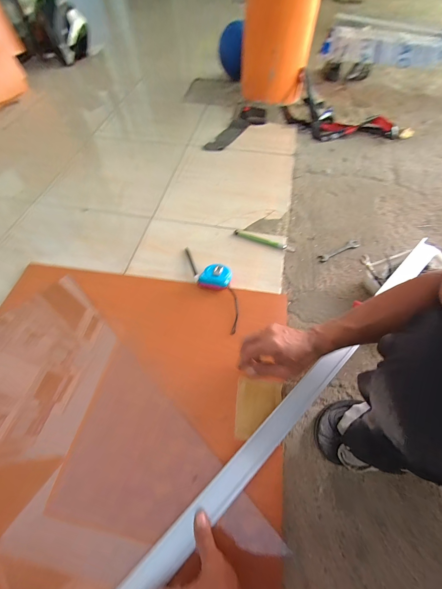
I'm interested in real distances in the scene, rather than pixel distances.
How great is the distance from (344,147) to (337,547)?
3.805 feet

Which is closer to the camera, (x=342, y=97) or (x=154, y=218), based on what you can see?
(x=154, y=218)

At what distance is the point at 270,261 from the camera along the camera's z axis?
2.135 ft

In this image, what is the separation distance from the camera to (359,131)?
99.1cm

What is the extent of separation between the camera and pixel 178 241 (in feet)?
2.247

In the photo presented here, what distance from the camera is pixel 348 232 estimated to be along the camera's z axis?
2.355 feet

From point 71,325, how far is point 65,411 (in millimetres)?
798

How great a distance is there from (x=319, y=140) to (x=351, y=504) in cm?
116.3

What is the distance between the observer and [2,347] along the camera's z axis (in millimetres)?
1581

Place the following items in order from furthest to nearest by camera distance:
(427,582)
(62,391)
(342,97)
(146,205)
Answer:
(62,391), (342,97), (146,205), (427,582)

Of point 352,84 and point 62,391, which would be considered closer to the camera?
point 352,84

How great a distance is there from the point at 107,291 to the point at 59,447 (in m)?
2.329

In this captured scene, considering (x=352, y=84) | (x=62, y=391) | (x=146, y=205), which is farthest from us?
(x=62, y=391)

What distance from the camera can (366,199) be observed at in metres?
0.799

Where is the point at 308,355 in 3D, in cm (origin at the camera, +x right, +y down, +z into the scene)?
(14.3, 9.9, 39.5)

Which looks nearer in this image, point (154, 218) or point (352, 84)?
point (154, 218)

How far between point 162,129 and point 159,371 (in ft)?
3.253

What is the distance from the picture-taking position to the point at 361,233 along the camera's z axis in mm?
717

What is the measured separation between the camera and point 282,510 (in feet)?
1.310

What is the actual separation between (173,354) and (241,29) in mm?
1271

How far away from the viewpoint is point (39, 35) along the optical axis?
1265 mm

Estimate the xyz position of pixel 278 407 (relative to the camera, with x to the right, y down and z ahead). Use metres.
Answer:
(0.106, 0.208, 0.447)

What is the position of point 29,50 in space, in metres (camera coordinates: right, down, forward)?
(-1.021, -1.303, 1.303)
